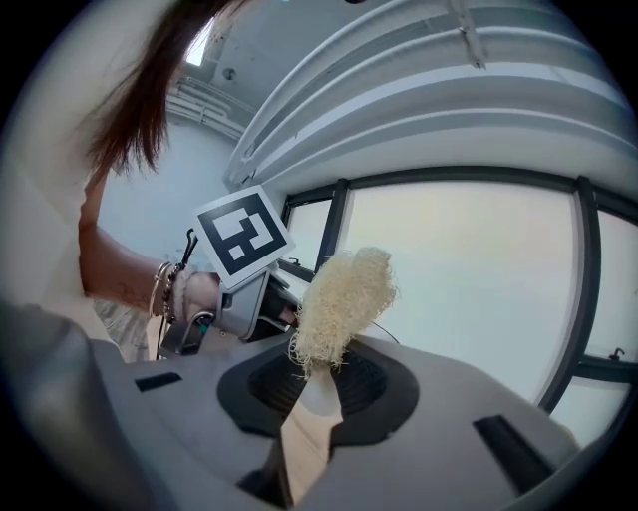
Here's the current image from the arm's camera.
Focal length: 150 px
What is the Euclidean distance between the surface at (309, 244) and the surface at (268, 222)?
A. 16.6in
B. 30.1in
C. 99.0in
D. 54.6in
D
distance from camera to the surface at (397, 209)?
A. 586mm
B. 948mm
B
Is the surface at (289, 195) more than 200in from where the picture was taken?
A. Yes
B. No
B
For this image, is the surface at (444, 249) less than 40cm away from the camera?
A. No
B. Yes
A
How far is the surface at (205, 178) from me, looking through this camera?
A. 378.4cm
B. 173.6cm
B
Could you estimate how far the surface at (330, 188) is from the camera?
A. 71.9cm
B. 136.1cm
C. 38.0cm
B
